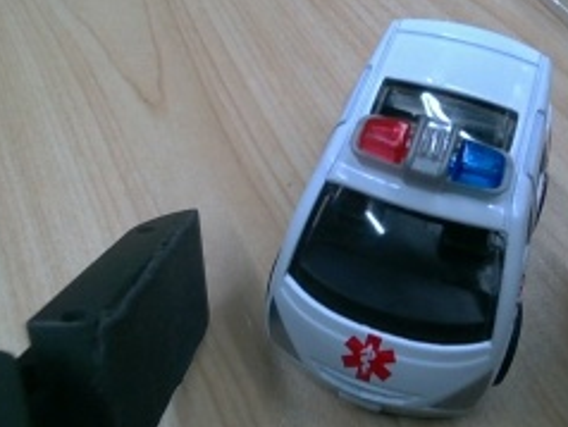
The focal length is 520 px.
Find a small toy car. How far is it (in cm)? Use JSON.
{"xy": [392, 301], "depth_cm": 8.1}
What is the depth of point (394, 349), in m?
0.080
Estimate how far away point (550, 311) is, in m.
0.102
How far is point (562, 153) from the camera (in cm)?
11.9
